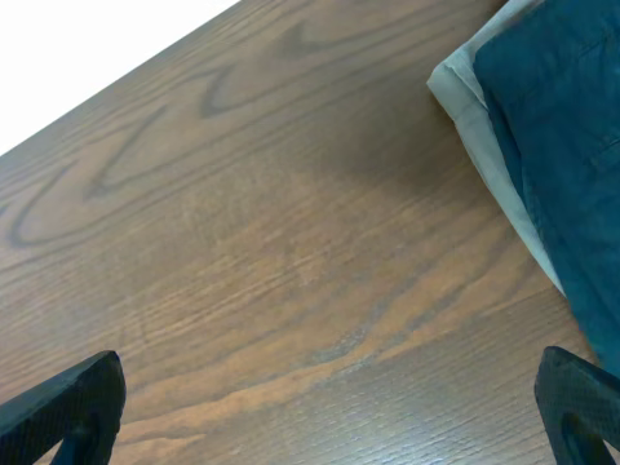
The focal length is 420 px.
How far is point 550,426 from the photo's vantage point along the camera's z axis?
0.281ft

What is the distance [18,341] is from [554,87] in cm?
47.8

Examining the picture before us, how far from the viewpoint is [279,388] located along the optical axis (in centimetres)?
29.8

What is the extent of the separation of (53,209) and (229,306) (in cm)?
22.4

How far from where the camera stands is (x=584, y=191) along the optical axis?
23.0cm

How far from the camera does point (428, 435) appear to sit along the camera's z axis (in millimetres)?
258

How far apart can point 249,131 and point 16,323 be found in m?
0.285

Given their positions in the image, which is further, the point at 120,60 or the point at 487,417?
the point at 120,60

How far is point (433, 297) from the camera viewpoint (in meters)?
0.276

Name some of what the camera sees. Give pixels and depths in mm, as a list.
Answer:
- tan garment (485, 129): 270 mm

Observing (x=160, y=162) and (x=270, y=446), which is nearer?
(x=270, y=446)

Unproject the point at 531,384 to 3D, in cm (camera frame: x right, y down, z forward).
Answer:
(13.3, 9.1, 24.4)

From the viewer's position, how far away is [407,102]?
0.315 m

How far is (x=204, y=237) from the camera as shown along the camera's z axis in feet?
1.149

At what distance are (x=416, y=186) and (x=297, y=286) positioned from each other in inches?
4.44

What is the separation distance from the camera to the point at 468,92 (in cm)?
27.5

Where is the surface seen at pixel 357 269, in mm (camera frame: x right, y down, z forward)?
(34, 26, 298)

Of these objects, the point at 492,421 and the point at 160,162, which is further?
the point at 160,162
